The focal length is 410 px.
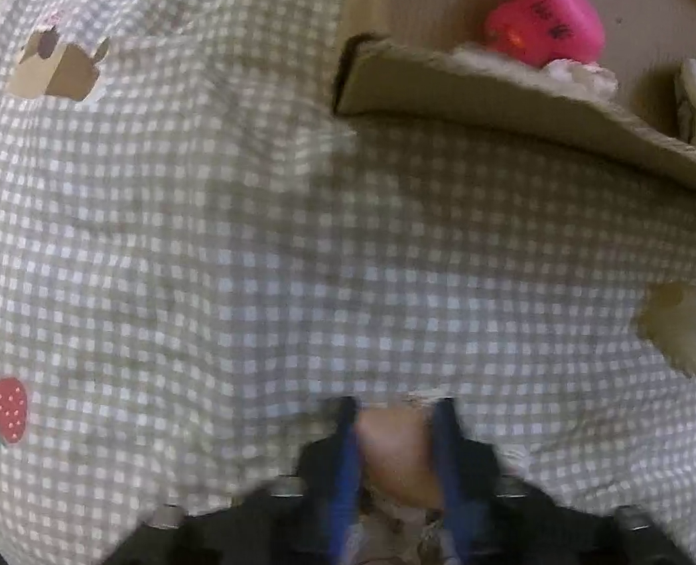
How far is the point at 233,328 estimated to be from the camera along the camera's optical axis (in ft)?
0.383

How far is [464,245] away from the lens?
0.413ft

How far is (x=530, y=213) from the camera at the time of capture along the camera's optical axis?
12.7cm

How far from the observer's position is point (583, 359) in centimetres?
13.2

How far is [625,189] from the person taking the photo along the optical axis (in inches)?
5.00

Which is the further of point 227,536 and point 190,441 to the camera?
point 190,441

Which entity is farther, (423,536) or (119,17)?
(119,17)

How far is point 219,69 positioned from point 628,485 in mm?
230

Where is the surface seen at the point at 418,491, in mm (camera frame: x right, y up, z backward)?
(18, -56, -99)

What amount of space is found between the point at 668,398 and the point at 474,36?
17.5 centimetres

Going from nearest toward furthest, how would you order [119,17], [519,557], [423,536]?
[519,557], [423,536], [119,17]

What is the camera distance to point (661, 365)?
0.133 m

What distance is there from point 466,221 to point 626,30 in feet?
0.457

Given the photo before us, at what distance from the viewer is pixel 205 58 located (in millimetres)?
125

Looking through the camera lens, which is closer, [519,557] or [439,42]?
[519,557]

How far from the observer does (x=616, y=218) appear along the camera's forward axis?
5.04 inches

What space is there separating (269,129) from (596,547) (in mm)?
136

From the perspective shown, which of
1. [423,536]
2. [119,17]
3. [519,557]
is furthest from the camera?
[119,17]

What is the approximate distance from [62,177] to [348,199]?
0.106 metres

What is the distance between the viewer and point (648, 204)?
0.420ft

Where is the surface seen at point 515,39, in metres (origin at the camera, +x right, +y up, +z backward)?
(0.056, 0.087, -0.117)

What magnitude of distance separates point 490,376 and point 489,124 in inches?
3.23

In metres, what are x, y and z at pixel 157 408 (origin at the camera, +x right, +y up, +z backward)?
(-0.064, -0.040, -0.120)
